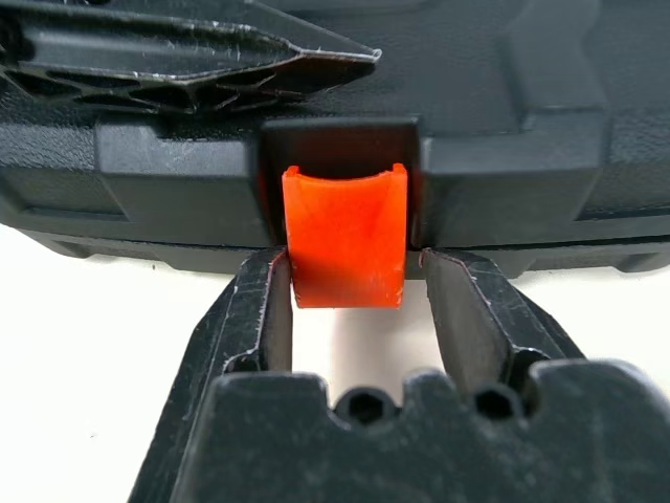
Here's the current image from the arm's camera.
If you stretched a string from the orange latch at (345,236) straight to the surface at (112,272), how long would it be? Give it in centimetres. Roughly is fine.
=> 10 cm
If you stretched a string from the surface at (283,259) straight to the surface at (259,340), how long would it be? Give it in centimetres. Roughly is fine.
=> 4 cm
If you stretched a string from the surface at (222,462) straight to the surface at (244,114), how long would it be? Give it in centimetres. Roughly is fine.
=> 7 cm
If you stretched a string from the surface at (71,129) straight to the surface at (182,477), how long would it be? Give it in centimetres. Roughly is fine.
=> 8 cm
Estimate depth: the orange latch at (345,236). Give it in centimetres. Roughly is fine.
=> 10 cm
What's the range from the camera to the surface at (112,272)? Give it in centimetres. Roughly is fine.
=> 15 cm
